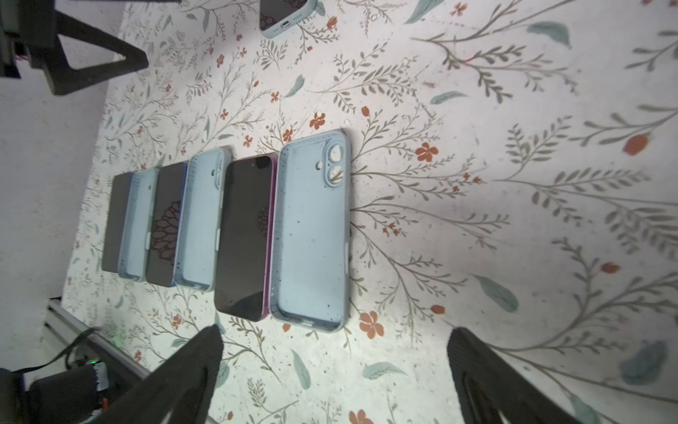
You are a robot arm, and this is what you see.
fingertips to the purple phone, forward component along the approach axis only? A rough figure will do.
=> 13cm
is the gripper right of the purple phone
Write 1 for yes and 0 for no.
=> 1
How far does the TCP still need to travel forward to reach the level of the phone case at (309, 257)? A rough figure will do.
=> 10cm
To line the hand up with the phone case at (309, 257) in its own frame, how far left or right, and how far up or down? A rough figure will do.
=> left: 2cm, then down: 4cm
